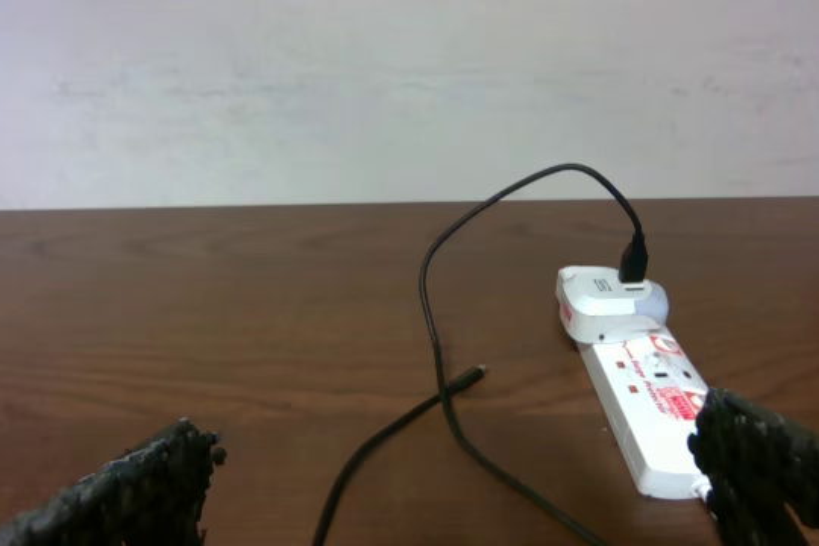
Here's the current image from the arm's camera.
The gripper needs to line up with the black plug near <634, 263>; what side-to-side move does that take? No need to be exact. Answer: 14 cm right
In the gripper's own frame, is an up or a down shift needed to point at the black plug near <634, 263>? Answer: down
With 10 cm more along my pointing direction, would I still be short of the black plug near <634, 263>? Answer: yes
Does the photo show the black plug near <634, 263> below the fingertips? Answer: no
